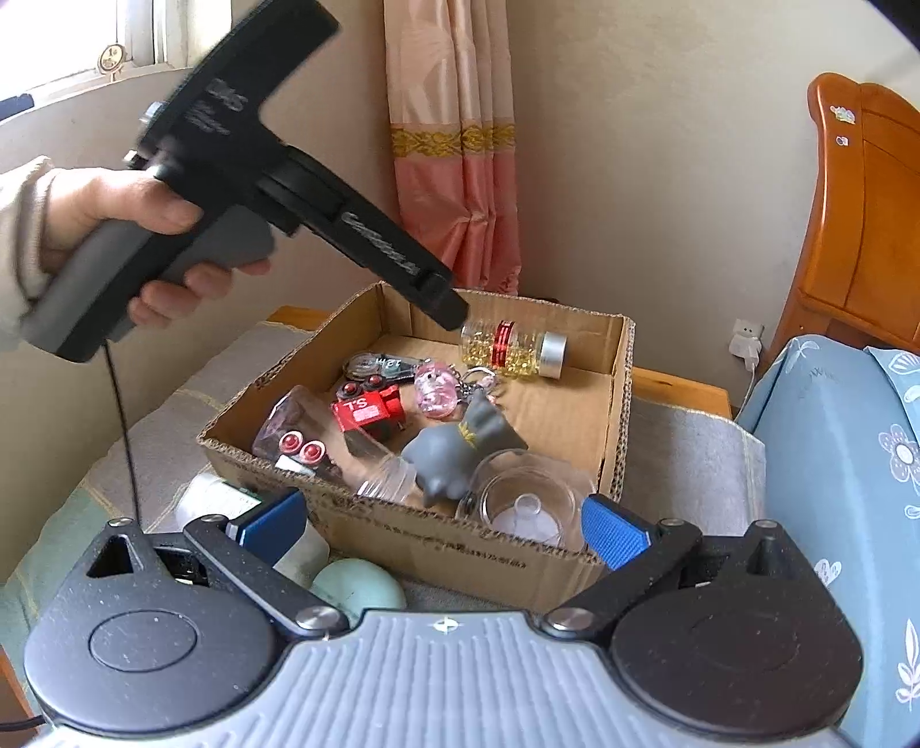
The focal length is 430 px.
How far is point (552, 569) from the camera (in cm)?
18.5
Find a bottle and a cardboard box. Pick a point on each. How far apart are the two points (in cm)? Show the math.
Bottle: pixel (503, 346), depth ≈ 36.3 cm
Cardboard box: pixel (573, 419), depth ≈ 34.1 cm
Difference in the image plane ≈ 8.2 cm
Depth difference = 36.3 - 34.1 = 2.2 cm
Distance = √(difference in the image plane² + depth difference²) = √(8.2² + 2.2²) = 8.5 cm
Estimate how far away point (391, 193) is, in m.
0.828
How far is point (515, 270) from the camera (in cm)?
91.7
